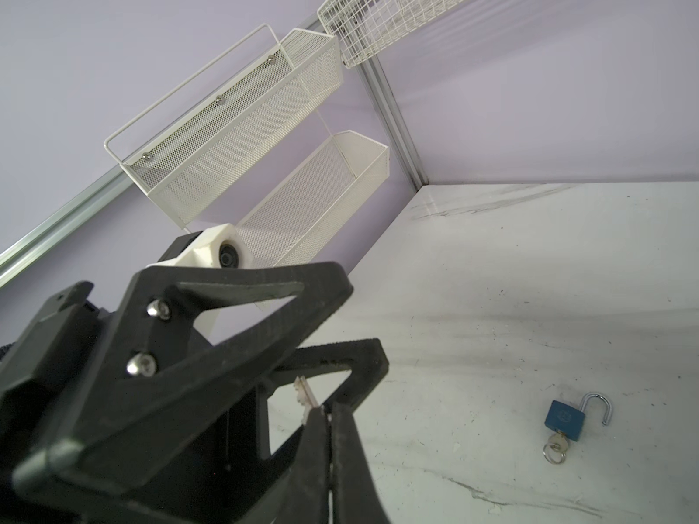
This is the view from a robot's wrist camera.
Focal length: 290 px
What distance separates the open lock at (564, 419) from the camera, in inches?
11.5 inches
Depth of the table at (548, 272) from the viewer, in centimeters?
40.9 centimeters
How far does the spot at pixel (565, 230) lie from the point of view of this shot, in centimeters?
44.0 centimeters
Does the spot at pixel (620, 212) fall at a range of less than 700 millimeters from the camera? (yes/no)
yes
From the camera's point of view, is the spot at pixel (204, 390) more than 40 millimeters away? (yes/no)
yes
